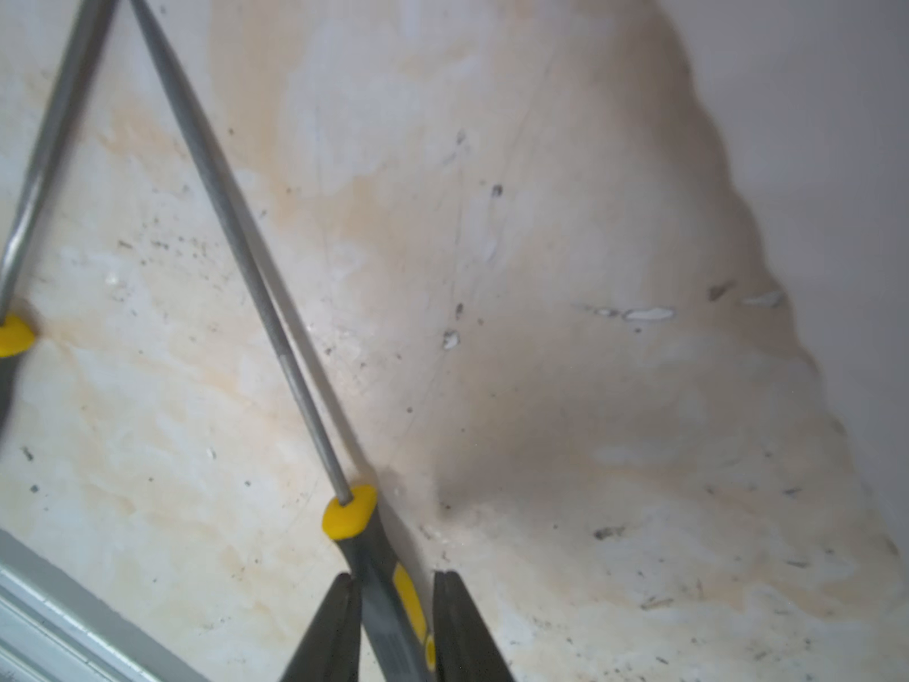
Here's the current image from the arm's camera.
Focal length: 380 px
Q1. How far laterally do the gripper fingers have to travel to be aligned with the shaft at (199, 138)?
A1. left: 4.4cm

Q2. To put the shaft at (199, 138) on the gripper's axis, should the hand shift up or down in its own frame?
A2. up

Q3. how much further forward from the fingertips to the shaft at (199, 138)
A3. 3.1cm

